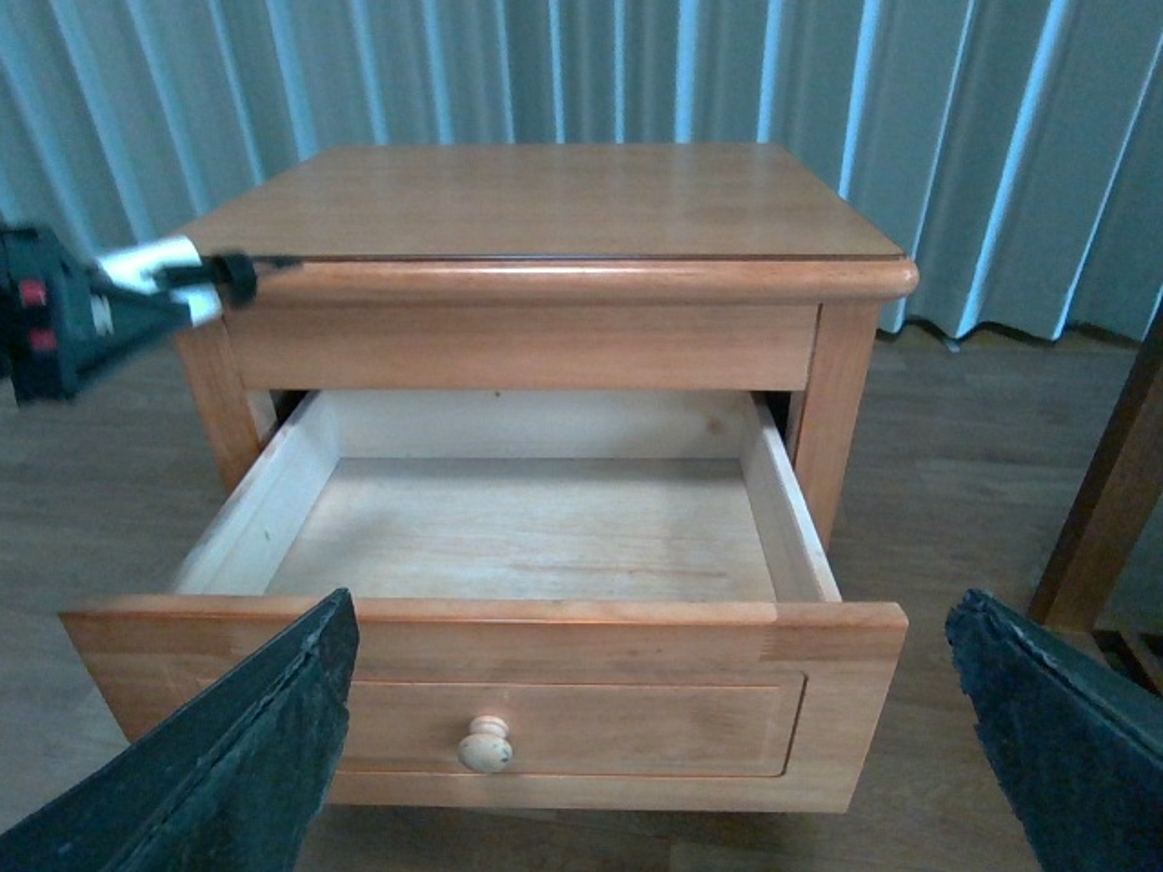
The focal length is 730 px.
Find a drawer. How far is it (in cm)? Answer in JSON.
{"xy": [584, 567], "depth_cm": 49.0}
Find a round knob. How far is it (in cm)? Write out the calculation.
Pixel: (482, 753)
Opposite edges: (485, 716), (485, 772)
Size in the image = 772 - 716 = 56 px
True size ≈ 2.4 cm
Depth = focal length × true size / size in the image = 730 × 2.4 / 56 = 31.3 cm
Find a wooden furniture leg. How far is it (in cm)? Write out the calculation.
Pixel: (822, 426)
Opposite edges: (791, 412), (854, 425)
Size in the image = √((854 - 791)² + (425 - 412)²) = 64 px
True size ≈ 4.3 cm
Depth = focal length × true size / size in the image = 730 × 4.3 / 64 = 49.0 cm
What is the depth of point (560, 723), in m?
0.343
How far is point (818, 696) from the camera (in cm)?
32.7
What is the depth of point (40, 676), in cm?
79.4
